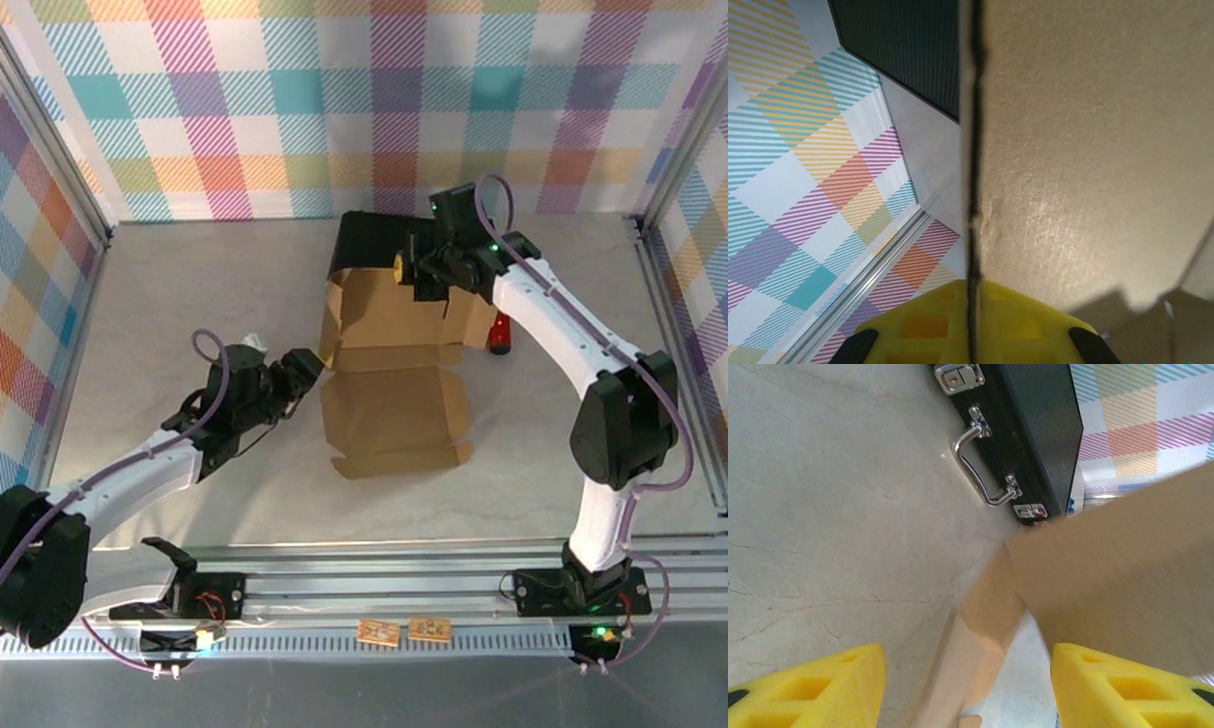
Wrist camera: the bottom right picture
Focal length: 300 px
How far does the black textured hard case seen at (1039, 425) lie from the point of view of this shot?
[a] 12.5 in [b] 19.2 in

[a]

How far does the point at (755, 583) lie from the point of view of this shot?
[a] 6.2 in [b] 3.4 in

[a]

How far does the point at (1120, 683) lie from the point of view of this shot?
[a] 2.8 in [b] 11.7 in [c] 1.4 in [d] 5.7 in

[a]

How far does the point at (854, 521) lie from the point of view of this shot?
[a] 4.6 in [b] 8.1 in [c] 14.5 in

[b]

